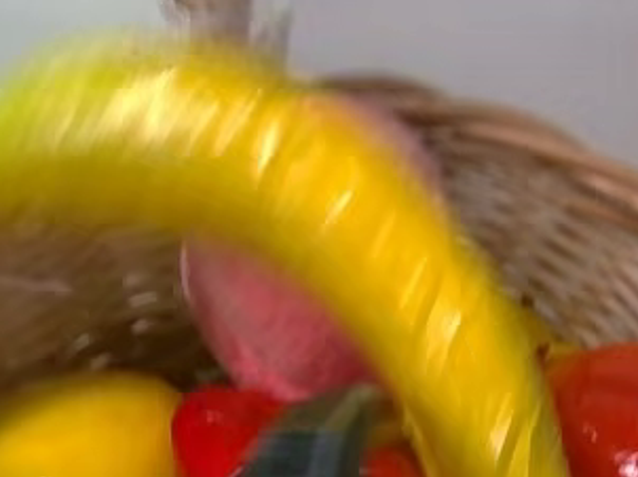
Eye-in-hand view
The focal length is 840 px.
Operator: So is the banana near 400,347 further from the camera than 0.07 meters, would you say? Return a boolean.
Robot: true
Operator: From the viewpoint of this shot, is the surface at 543,435 under 0.28 meters away? Return a boolean.
Robot: true
Operator: Is it the case that the surface at 622,250 is closer to the camera than the surface at 499,406? Return a boolean.
Robot: false
Operator: Say the depth of the surface at 632,250.
Robot: I'd estimate 0.201 meters.
Operator: Distance of the surface at 286,180 from the lens?
Robot: I'd say 0.123 meters.
Operator: For the log: distance between the surface at 461,397 and the banana near 400,347?
Robot: About 0.011 meters, straight-line.
